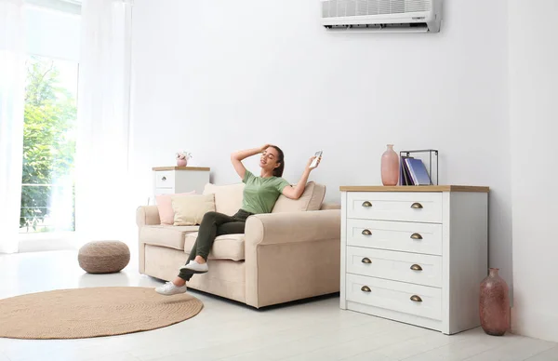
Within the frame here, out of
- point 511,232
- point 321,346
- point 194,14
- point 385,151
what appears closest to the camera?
point 321,346

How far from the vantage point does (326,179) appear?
432 centimetres

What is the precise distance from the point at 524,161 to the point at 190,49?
4.19 meters

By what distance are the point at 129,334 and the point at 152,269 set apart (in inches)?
64.1

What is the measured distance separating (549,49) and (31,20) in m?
6.16

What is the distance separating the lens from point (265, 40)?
16.4 ft

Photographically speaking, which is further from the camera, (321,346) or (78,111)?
(78,111)

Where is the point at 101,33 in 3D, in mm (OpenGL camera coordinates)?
(-2365, 1955, -6949)

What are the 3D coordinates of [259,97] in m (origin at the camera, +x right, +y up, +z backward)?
(-0.19, 0.81, -5.04)

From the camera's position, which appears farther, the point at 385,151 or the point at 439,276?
the point at 385,151

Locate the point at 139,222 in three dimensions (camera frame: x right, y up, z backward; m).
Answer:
(-1.25, -0.38, -4.66)

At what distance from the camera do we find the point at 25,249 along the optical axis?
21.2 feet

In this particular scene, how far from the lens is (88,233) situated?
6.74 meters

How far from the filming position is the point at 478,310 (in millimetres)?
3070

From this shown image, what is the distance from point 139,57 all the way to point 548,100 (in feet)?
18.0

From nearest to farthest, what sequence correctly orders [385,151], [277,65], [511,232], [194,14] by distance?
[511,232] < [385,151] < [277,65] < [194,14]

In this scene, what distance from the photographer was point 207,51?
5.75 m

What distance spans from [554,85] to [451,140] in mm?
778

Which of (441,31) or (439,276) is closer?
(439,276)

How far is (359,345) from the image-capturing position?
2611 millimetres

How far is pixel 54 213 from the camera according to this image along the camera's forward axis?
271 inches

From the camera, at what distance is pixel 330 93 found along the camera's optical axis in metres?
4.33

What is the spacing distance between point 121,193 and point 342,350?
16.9 feet
